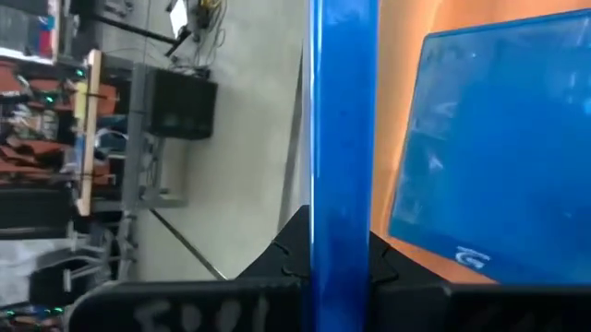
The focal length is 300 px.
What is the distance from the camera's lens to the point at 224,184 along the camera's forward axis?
2313 mm

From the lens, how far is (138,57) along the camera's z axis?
11.467 ft

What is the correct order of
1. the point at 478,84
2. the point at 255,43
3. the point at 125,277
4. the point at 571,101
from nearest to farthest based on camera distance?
the point at 571,101 < the point at 478,84 < the point at 255,43 < the point at 125,277

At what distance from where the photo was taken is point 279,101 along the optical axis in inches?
73.44

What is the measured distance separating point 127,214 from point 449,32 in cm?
444.8

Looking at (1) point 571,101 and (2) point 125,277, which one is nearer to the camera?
(1) point 571,101

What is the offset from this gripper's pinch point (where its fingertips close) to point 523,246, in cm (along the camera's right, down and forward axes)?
(13.0, 2.9, 7.4)

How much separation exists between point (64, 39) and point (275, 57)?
97.06 inches

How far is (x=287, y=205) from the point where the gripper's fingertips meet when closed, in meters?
1.665

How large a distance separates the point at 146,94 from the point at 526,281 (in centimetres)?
251.6

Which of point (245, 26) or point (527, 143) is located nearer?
point (527, 143)

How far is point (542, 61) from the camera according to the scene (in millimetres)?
183

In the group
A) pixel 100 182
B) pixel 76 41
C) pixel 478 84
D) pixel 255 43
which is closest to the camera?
pixel 478 84

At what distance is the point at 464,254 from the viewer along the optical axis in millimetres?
215

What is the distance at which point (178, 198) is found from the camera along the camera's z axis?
113.45 inches

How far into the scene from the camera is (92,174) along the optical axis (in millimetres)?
2253

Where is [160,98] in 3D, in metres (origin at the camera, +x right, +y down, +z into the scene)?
(-1.040, -0.531, 2.244)

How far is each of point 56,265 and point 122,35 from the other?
2802 millimetres

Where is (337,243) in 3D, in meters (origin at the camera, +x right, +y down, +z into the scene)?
(0.008, 0.015, 0.060)

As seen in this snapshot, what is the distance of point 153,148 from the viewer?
2.708m

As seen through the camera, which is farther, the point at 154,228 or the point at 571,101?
the point at 154,228

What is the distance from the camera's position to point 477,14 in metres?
0.236

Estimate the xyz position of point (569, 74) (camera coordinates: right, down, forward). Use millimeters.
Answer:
(159, -55, 174)

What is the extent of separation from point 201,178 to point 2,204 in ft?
8.047

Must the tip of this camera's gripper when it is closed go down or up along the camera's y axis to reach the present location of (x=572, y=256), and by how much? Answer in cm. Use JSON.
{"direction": "down", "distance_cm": 3.0}

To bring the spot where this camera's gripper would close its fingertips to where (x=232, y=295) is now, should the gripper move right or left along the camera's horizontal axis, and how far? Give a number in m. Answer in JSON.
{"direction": "left", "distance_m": 0.018}

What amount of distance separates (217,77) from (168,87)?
0.410 m
